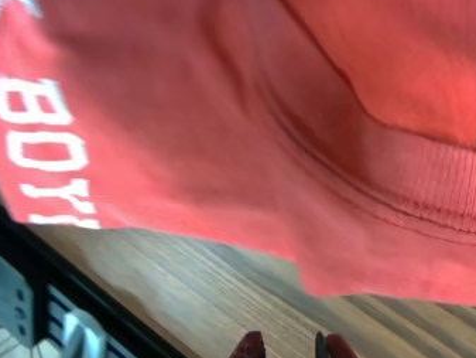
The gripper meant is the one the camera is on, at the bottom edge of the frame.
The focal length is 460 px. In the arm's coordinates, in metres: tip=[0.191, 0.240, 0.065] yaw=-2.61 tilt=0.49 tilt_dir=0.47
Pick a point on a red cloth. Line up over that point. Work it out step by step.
Red cloth: at (348, 101)
Spot straight below the gripper: (362, 269)
Error right in the picture ≈ -0.007 m
Error up in the picture ≈ 0.045 m
Picture right, in the arm's axes = (cos(yaw), sin(yaw)) = (cos(-2.61), sin(-2.61)) = (-0.862, -0.507)
Picture up, in the arm's axes = (-sin(yaw), cos(yaw)) = (0.507, -0.862)
Move = error right × picture right + error up × picture up = -0.007 × (-0.862, -0.507) + 0.045 × (0.507, -0.862) = (0.029, -0.035) m
Target = tip + move = (0.191, 0.240) + (0.029, -0.035) = (0.220, 0.205) m
Length of the move = √(0.029² + (-0.035)²) = 0.045 m
Already lined up (within 0.02 m)? 0.045 ≥ 0.02, so no
